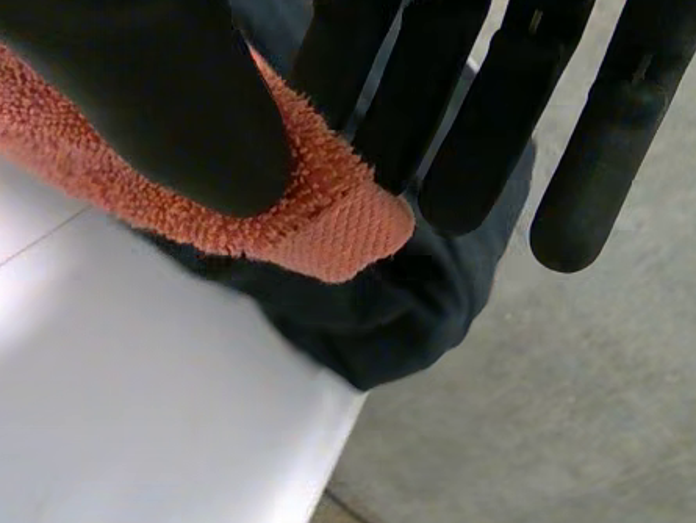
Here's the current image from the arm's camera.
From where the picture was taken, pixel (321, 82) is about 0.13 m away.
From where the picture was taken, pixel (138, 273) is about 0.22 m away.
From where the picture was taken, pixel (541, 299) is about 0.77 m away.
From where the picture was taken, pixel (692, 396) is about 0.74 m away.
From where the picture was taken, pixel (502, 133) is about 0.12 m away.
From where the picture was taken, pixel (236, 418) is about 0.22 m away.
